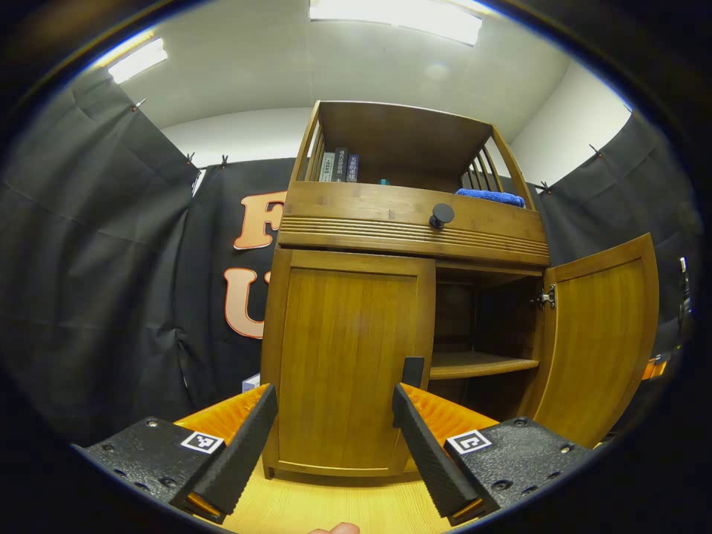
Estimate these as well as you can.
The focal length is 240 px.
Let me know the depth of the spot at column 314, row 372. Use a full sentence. The depth at the spot at column 314, row 372 is 35.4 cm.
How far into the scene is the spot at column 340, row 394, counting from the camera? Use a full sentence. The estimated depth of the spot at column 340, row 394 from the camera is 35.2 cm.
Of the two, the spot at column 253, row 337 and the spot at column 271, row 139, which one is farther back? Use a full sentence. Between the spot at column 253, row 337 and the spot at column 271, row 139, the more distant from the lens is the spot at column 271, row 139.
